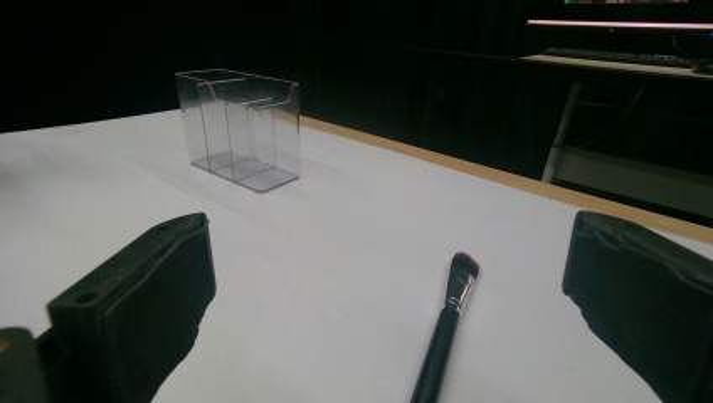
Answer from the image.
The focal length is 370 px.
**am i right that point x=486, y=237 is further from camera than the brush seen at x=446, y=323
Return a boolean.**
True

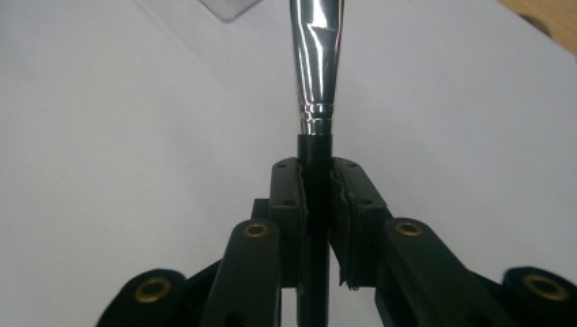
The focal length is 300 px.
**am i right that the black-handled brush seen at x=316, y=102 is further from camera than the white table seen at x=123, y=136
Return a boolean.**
False

